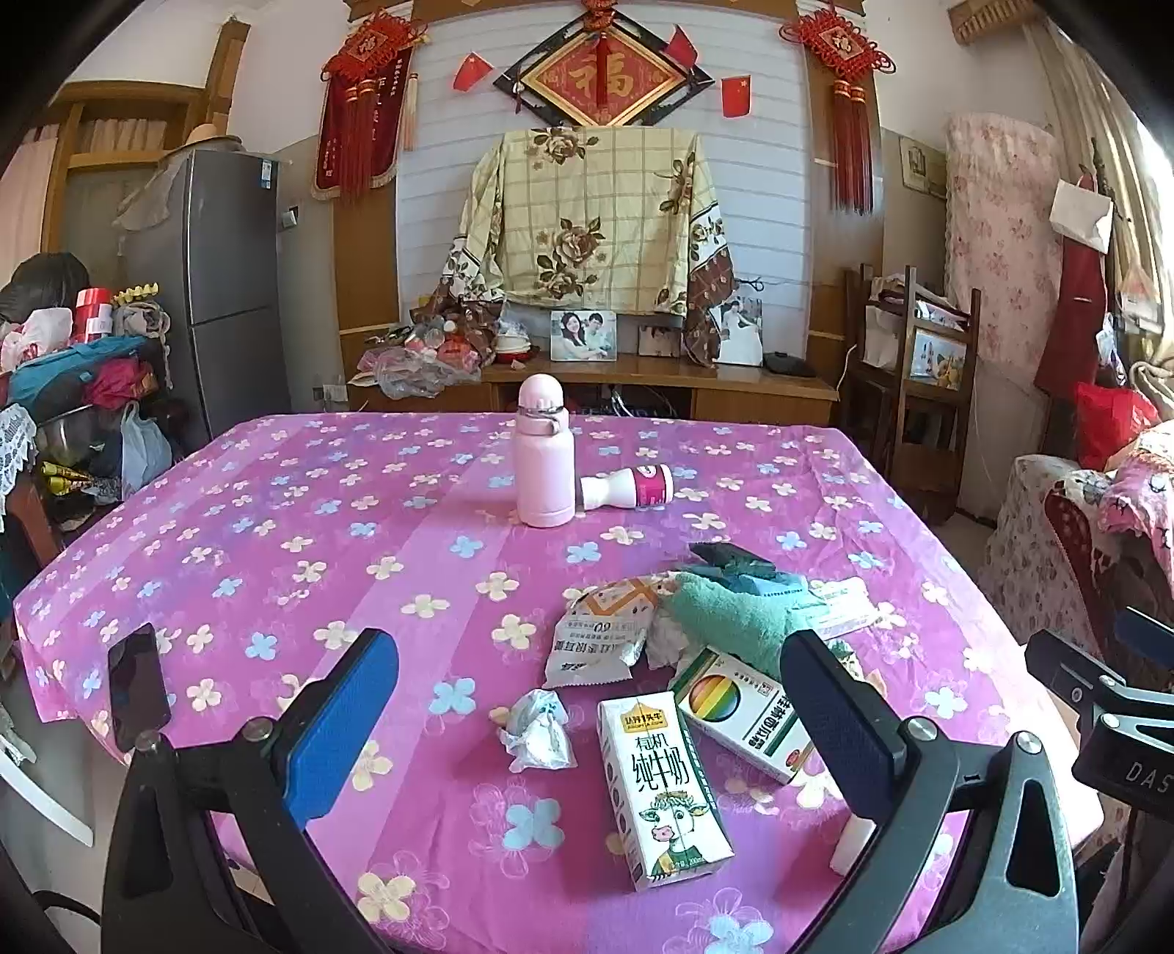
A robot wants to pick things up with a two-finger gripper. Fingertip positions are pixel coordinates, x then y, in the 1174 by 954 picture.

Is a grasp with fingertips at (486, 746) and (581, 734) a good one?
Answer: Yes

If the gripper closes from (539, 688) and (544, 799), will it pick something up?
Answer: Yes

